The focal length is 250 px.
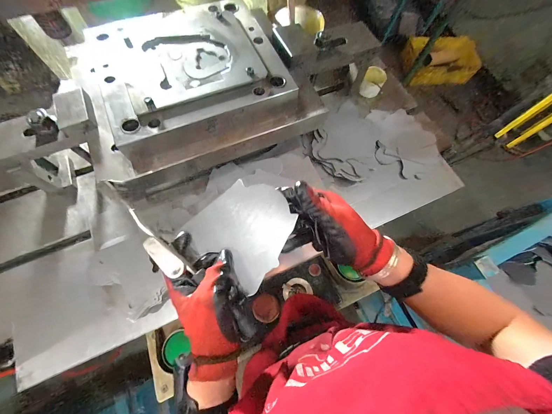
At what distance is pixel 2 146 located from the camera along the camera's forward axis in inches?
17.10

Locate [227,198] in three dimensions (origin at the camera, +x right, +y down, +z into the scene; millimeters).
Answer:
(-66, -12, 339)

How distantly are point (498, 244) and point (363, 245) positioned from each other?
2.752 feet

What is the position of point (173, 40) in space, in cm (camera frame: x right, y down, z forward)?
(-19.3, -31.2, 46.2)

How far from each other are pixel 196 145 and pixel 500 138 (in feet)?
2.509

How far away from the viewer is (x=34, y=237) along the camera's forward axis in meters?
0.542

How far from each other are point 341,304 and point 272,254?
13.10 inches

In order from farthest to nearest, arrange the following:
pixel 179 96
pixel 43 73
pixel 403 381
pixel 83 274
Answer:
pixel 43 73 > pixel 83 274 > pixel 179 96 > pixel 403 381

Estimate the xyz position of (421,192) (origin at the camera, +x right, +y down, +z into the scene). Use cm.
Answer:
(36.0, -3.5, 61.1)

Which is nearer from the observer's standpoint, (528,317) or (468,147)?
(528,317)

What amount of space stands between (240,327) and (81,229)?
450 millimetres

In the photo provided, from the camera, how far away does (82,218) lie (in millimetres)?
539

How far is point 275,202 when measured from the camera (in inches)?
12.94

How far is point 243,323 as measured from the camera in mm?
304

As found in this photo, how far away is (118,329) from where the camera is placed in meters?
0.477

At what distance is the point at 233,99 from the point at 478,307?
0.456 meters

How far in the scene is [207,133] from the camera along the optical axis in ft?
1.438

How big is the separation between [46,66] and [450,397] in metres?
0.945

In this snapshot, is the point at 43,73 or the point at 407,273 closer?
the point at 407,273

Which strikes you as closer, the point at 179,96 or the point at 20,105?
the point at 179,96

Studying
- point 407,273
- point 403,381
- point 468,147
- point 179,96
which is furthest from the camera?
point 468,147

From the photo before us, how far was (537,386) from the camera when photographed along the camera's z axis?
16.6 cm

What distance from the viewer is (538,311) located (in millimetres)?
591
